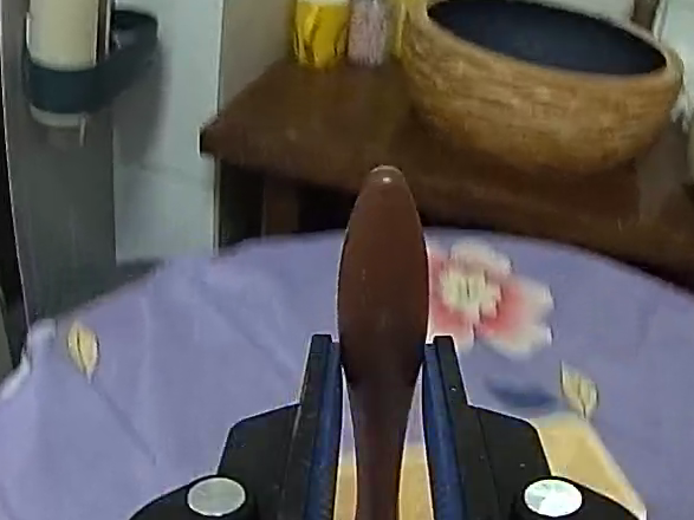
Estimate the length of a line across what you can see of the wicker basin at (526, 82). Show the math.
Actual size ~ 34.9 cm
Edge pixels: (400, 50), (667, 119)
Size in pixels = sqrt((667 - 400)**2 + (119 - 50)**2) = 276 px
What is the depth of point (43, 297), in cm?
89.3
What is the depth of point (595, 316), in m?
0.645
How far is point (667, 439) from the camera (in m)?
0.514
